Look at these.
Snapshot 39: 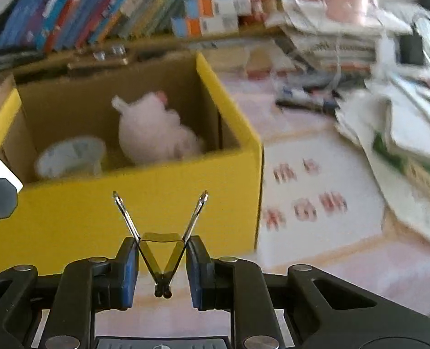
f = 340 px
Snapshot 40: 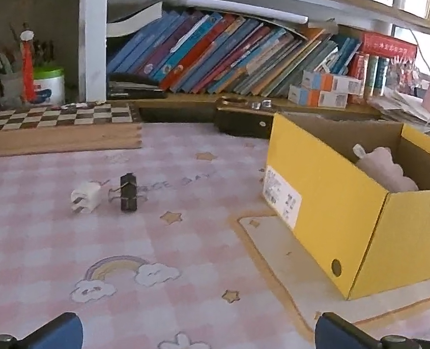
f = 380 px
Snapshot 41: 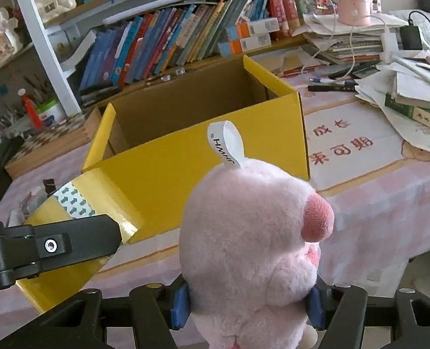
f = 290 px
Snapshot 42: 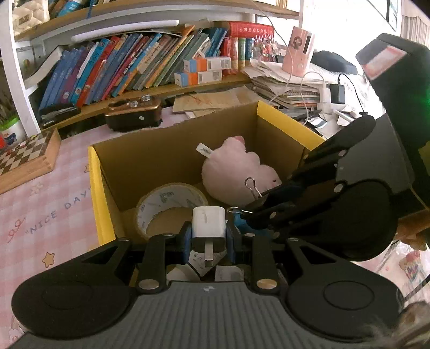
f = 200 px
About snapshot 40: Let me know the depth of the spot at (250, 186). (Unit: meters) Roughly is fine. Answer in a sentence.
The photo places the spot at (250, 186) at a depth of 0.55 m.
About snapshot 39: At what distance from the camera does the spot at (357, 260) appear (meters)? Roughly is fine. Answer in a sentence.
The spot at (357, 260) sits 0.30 m from the camera.
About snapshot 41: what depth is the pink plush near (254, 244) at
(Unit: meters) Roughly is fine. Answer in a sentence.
The photo places the pink plush near (254, 244) at a depth of 0.10 m.
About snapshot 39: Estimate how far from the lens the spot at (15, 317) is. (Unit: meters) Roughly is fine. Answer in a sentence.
Measured from the camera, the spot at (15, 317) is 0.06 m away.
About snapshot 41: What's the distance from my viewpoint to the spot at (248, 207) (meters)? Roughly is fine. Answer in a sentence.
Along the camera's viewing axis, the spot at (248, 207) is 0.10 m out.
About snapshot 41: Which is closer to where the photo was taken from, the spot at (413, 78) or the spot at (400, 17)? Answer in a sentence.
Between the spot at (413, 78) and the spot at (400, 17), the one closer to the camera is the spot at (413, 78).
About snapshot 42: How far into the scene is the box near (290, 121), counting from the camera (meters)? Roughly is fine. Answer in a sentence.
Measured from the camera, the box near (290, 121) is 0.24 m away.
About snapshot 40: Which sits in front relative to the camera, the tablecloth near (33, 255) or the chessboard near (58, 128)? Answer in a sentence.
Of the chessboard near (58, 128) and the tablecloth near (33, 255), the one nearer the lens is the tablecloth.
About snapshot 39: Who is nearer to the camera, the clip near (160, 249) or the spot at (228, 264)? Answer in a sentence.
Between the clip near (160, 249) and the spot at (228, 264), the one that comes first in depth is the spot at (228, 264).
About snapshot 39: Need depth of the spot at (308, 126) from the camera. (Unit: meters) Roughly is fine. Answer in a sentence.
The spot at (308, 126) has a depth from the camera of 0.48 m.
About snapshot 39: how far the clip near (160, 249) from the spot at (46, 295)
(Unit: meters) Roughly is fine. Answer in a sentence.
The distance separating the clip near (160, 249) and the spot at (46, 295) is roughly 0.05 m.
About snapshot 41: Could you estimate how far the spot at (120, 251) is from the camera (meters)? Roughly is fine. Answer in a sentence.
Looking through the camera, the spot at (120, 251) is about 0.35 m away.
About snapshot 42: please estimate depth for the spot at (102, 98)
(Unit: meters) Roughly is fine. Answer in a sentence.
By my estimate, the spot at (102, 98) is 0.52 m from the camera.
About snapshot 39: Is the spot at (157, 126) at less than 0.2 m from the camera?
no
